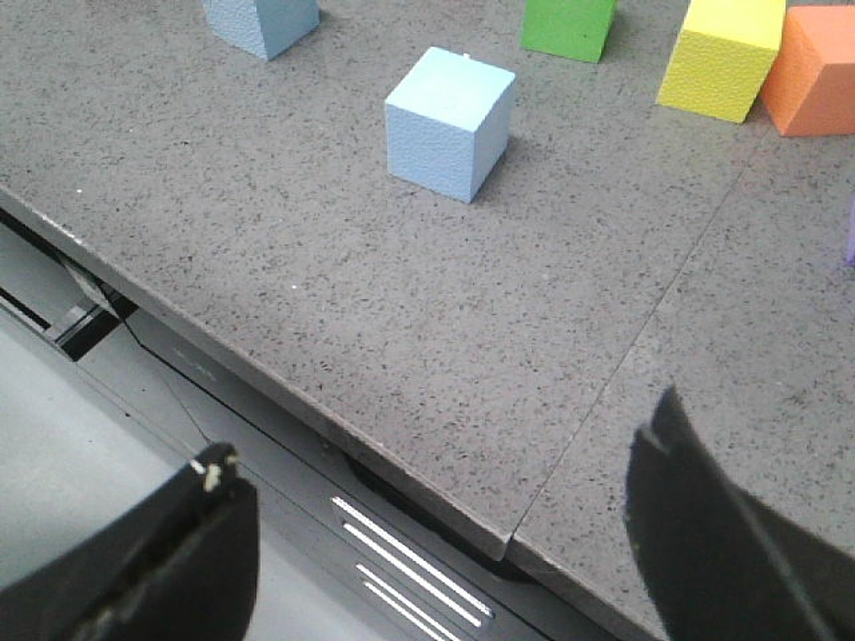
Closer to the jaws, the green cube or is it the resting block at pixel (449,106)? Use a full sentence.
The hand is nearer to either the green cube or the resting block at pixel (449,106), and that one is the resting block.
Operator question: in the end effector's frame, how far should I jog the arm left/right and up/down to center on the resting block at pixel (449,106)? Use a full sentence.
To center the resting block at pixel (449,106) on the tool axis, the gripper moves 10 mm right and 45 mm up.
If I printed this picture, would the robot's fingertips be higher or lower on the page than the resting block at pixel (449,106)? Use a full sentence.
In the picture, the robot's fingertips appear lower than the resting block at pixel (449,106).
